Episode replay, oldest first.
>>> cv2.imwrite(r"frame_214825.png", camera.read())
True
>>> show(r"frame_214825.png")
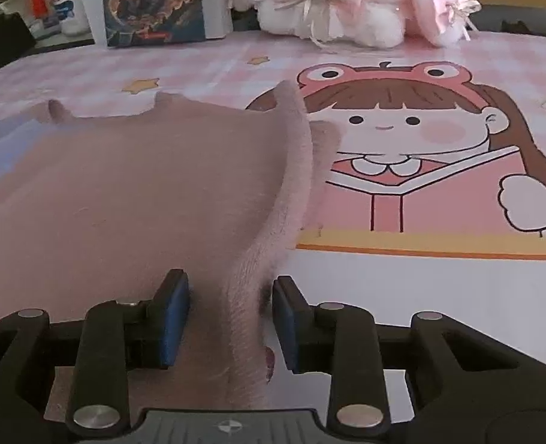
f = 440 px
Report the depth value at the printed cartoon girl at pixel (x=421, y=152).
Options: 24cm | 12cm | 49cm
24cm
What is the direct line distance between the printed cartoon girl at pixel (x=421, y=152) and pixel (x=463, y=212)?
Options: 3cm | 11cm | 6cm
6cm
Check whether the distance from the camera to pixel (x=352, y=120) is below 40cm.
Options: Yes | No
Yes
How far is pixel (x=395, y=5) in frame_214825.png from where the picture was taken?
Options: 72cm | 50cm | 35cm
35cm
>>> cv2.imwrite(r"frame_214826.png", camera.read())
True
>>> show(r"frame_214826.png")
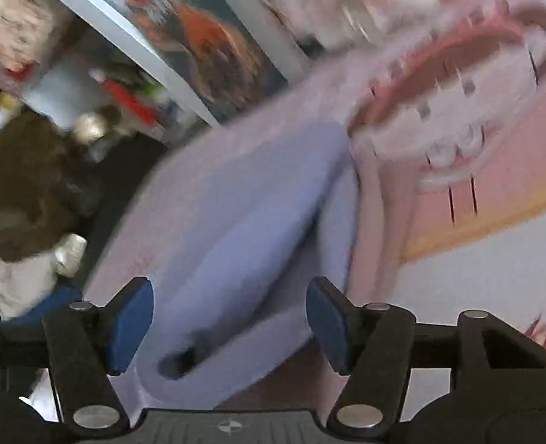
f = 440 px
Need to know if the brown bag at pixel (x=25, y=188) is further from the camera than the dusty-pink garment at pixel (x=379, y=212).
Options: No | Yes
Yes
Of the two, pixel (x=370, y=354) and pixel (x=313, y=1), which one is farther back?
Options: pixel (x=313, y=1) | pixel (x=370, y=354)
pixel (x=313, y=1)
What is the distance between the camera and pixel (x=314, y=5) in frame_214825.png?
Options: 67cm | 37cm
37cm
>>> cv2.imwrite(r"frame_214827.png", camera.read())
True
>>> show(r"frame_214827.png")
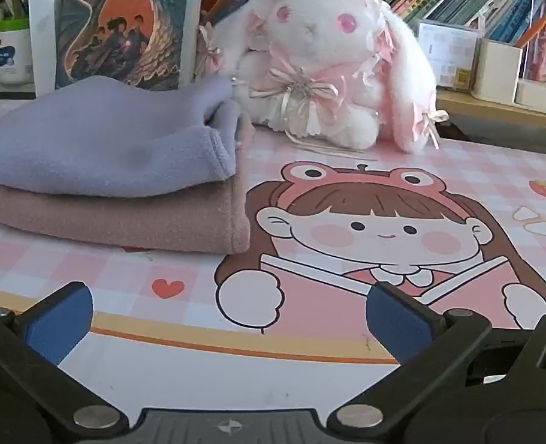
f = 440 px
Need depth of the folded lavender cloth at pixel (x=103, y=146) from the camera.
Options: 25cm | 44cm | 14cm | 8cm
25cm
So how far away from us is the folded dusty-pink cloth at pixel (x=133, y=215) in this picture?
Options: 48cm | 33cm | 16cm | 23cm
23cm
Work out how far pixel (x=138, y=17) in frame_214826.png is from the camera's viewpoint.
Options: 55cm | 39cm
55cm
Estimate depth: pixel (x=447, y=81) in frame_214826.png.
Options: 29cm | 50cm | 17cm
29cm
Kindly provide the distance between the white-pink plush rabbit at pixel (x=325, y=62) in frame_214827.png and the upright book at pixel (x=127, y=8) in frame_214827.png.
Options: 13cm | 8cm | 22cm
22cm
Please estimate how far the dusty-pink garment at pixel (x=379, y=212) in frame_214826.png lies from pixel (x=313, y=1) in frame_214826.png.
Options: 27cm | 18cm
27cm
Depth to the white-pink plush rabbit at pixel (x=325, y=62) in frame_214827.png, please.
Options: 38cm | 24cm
38cm
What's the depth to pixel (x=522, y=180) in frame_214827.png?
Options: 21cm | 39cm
39cm
